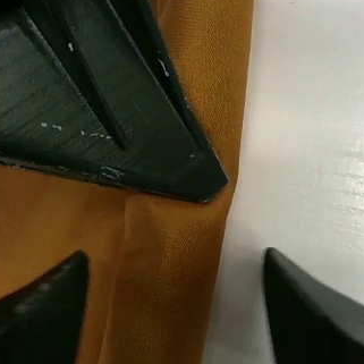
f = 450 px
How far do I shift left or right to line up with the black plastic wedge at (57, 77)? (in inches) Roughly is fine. Left: 1 in
